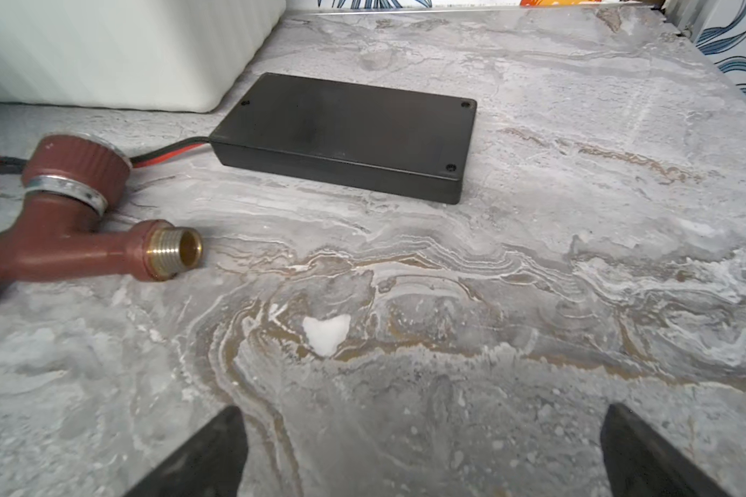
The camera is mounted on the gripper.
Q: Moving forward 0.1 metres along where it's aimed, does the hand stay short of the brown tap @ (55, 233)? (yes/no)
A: no
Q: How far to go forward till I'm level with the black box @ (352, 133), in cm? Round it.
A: 14 centimetres
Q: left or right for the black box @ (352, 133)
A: left
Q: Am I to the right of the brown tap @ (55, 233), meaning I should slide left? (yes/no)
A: yes
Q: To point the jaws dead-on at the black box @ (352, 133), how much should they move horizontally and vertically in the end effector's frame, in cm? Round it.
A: left: 4 centimetres, then up: 4 centimetres
